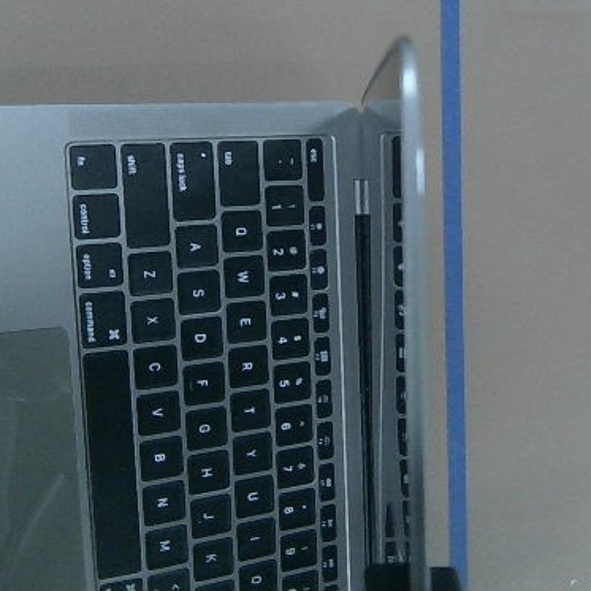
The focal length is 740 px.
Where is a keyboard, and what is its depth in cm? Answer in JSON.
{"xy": [205, 274], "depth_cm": 28.8}
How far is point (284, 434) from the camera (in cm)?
30.7
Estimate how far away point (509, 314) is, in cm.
39.3
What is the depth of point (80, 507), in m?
0.28
